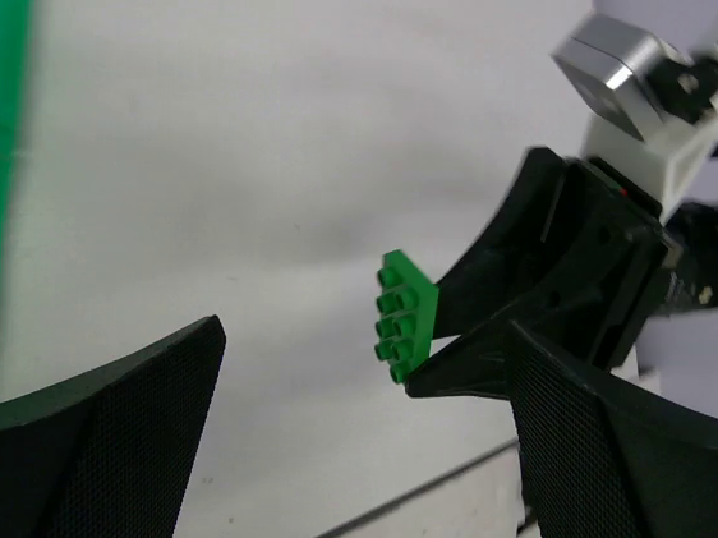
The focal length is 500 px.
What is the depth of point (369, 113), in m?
0.513
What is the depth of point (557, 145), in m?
0.720
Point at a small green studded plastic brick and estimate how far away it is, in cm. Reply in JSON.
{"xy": [409, 300], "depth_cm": 21.1}
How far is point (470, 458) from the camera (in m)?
0.572
